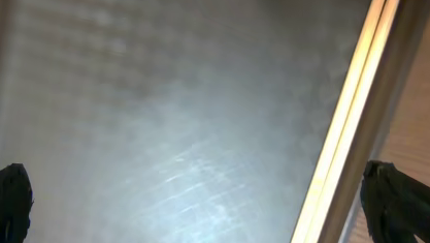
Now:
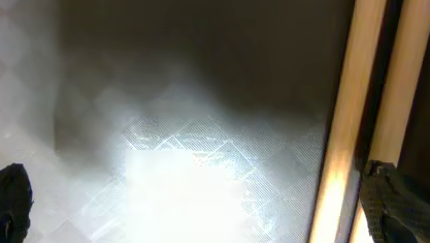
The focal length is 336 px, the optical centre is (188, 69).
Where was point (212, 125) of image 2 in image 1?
[271, 99]
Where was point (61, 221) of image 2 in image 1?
[185, 133]
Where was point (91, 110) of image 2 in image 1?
[216, 80]
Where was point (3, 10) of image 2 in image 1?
[190, 28]
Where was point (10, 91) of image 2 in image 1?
[182, 64]
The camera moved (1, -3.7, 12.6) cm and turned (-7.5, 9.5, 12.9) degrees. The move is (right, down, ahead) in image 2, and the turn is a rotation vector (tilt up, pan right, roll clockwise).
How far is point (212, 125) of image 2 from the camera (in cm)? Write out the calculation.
In image 1: (271, 99)
Lens distortion: small
With the camera's turn undone = (271, 99) rotated by (7.5, -9.5, -12.9) degrees = (214, 42)
Parallax in y = 42 − 125 = -83 px
Pixels from centre = 42 − 69 = -27 px
Depth = (focal length × move down − pixels from centre × move ahead) / parallax = (336 × (-3.7) − (-27) × 12.6) / (-83) = (-1243.2 − (-340.2)) / (-83) = -903 / (-83) = 10.9 cm
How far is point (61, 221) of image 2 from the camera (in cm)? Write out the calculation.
In image 1: (185, 133)
Lens distortion: small
With the camera's turn undone = (185, 133) rotated by (7.5, -9.5, -12.9) degrees = (139, 94)
Parallax in y = 94 − 221 = -127 px
Pixels from centre = 94 − 69 = 25 px
Depth = (focal length × move down − pixels from centre × move ahead) / parallax = (336 × (-3.7) − 25 × 12.6) / (-127) = (-1243.2 − 315) / (-127) = -1558.2 / (-127) = 12.3 cm
